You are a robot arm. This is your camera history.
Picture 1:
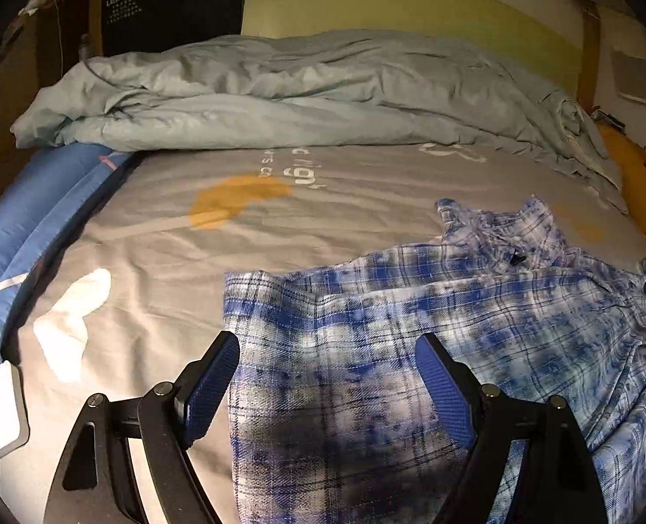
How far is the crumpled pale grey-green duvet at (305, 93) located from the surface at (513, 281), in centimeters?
45.1
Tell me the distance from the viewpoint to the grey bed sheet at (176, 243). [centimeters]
24.9
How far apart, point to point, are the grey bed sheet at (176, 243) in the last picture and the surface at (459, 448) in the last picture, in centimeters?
30.2
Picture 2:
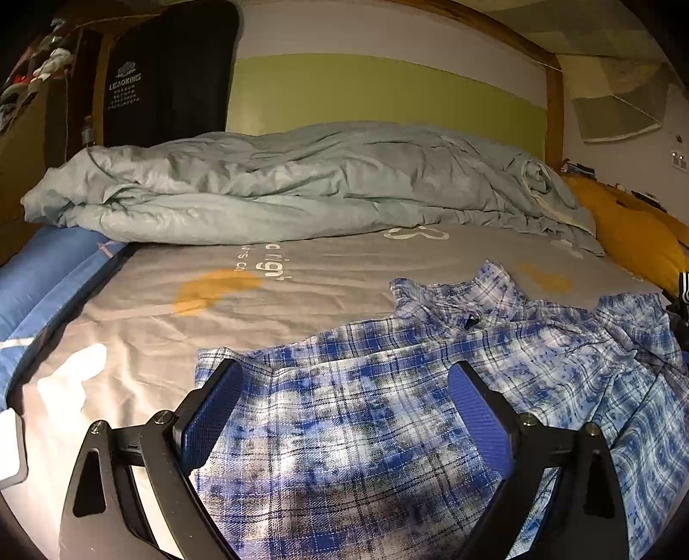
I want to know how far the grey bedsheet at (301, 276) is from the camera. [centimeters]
39.8
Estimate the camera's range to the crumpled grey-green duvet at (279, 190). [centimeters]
51.7
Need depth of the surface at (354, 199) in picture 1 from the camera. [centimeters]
32.3
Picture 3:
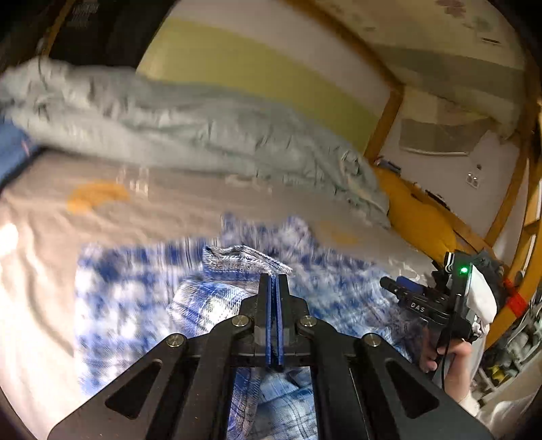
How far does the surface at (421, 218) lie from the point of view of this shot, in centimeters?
84.0
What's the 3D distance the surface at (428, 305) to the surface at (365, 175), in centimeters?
83.4
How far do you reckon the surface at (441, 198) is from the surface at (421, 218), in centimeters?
29.6
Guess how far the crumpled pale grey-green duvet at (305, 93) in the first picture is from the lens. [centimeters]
42.1
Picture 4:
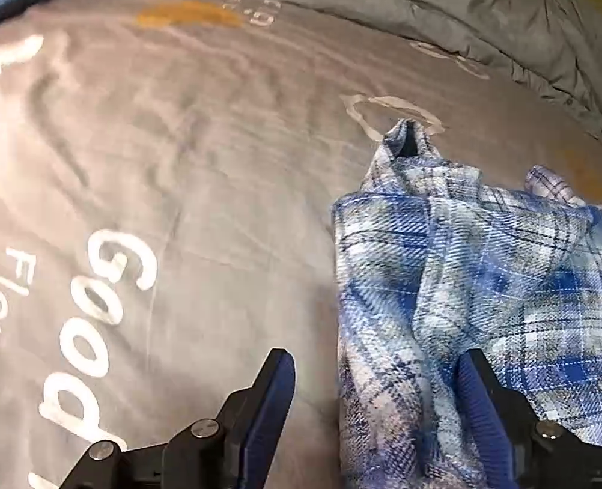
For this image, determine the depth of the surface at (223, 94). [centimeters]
28.4
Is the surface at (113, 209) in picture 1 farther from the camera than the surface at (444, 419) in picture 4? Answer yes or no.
Yes.
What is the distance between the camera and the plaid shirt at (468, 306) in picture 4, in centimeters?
11.7
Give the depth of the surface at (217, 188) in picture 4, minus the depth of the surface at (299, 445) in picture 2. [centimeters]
5.5
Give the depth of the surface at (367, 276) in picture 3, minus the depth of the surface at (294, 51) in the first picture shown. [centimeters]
-9.0
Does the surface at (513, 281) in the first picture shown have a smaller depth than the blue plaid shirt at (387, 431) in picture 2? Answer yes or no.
No.
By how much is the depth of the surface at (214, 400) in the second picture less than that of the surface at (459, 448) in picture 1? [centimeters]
3.2
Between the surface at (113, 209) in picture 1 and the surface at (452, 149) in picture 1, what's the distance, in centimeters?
64.2
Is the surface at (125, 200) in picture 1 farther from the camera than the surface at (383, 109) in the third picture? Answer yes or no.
No.
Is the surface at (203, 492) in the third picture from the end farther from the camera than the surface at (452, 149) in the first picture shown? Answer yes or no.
No.
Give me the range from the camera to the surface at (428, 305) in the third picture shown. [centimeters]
20.2
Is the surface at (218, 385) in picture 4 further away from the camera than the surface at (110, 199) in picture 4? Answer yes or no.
No.
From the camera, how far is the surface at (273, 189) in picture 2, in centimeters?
51.3
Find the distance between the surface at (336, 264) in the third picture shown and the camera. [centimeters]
42.6
